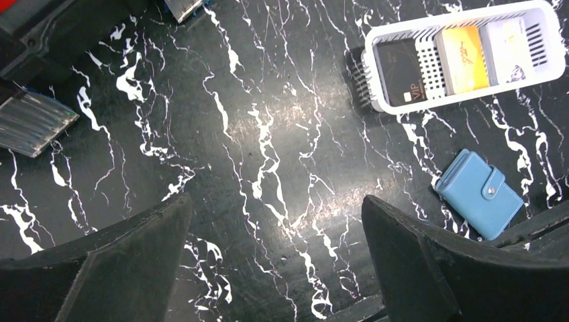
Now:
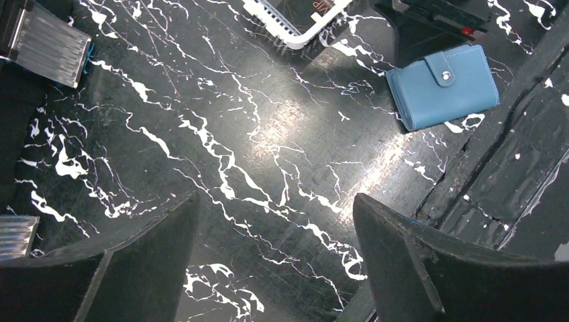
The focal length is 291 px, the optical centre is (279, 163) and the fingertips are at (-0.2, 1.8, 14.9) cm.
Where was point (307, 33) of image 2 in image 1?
[397, 109]
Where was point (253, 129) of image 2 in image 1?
[306, 151]
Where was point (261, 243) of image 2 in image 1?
[259, 247]
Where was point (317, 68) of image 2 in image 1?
[382, 135]
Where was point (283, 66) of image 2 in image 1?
[358, 116]
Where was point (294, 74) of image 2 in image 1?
[362, 128]
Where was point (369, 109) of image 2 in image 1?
[400, 191]
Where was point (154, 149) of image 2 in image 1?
[216, 118]
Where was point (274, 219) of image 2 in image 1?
[281, 234]
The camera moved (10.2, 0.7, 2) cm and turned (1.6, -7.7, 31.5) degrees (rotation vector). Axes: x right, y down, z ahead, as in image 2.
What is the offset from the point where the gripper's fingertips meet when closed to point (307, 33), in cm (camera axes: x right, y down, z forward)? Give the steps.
In image 1: (397, 109)
Lens distortion: small
Corrected for the turn = (397, 109) rotated by (-1.6, 7.7, -31.5) degrees = (395, 47)
Disparity in x = 395 - 307 = 88 px
Pixels from centre = 395 - 279 = 116 px
Depth = (focal length × move right - pixels from centre × move ahead) / disparity = (291 × 10.2 - 116 × 2) / 88 = (2968.2 - 232) / 88 = 2736.2 / 88 = 31.1 cm
Right of the camera ≈ 3.1 cm
Down from the camera ≈ -14.0 cm
Offset = (right, down, depth) - fingertips = (3.1, -14.0, 31.1) - (-0.2, 1.8, 14.9) = (3.3, -15.8, 16.2) cm
If I closed now, would that point be between the fingertips? no
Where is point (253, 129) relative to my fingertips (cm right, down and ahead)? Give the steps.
In image 1: (306, 151)
Lens distortion: small
Corrected for the turn = (306, 151) rotated by (-1.6, 7.7, -31.5) degrees = (336, 135)
Disparity in x = 336 - 253 = 83 px
Pixels from centre = 336 - 279 = 57 px
Depth = (focal length × move right - pixels from centre × move ahead) / disparity = (291 × 10.2 - 57 × 2) / 83 = (2968.2 - 114) / 83 = 2854.2 / 83 = 34.4 cm
Right of the camera = (x - centre x) × depth / focal length = (253 - 279) × 34.4 / 291 = -3.1 cm
Down from the camera = (y - centre y) × depth / focal length = (129 - 163) × 34.4 / 291 = -4.0 cm
Offset = (right, down, depth) - fingertips = (-3.1, -4.0, 34.4) - (-0.2, 1.8, 14.9) = (-2.9, -5.8, 19.5) cm
If I closed now, would that point be between the fingertips? no
